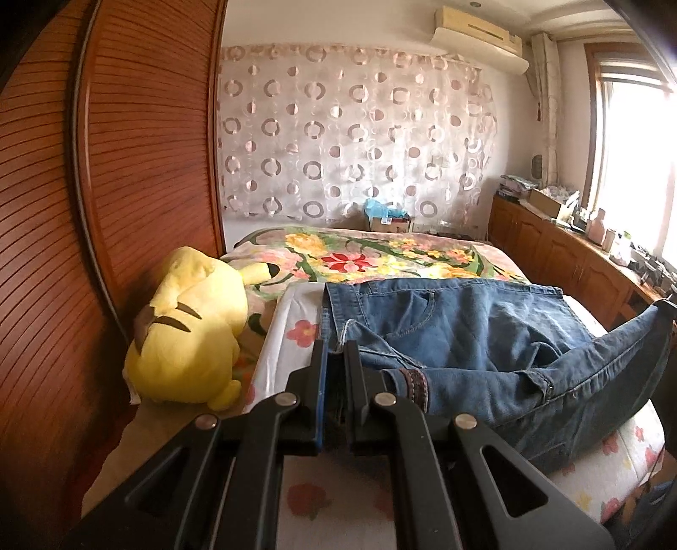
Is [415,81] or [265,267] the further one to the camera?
[415,81]

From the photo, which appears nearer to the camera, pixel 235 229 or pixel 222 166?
pixel 222 166

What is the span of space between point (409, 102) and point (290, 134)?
0.94 meters

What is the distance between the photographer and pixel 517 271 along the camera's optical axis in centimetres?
116.3

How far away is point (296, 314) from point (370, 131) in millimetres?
1794

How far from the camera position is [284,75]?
1.44m

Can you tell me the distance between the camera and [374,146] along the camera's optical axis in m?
1.77

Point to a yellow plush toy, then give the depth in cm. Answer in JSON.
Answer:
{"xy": [190, 330], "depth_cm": 41.9}

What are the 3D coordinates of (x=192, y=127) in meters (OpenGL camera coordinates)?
(-0.531, 0.566, -0.728)

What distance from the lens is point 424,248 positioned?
4.311 feet

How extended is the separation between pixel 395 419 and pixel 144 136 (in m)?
0.81

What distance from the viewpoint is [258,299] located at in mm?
794

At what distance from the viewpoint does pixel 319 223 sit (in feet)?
6.78

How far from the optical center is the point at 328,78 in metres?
1.47

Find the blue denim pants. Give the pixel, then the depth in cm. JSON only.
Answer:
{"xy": [478, 338], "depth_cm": 30.7}

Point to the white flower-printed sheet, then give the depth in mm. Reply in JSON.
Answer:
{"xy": [295, 330], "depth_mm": 352}

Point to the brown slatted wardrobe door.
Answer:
(105, 169)

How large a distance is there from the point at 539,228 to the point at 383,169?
4.194 ft

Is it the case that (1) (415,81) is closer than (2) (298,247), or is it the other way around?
(2) (298,247)

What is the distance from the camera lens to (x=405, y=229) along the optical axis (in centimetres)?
185.6

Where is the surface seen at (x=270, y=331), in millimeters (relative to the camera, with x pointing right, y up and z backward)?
(-92, -70, -349)
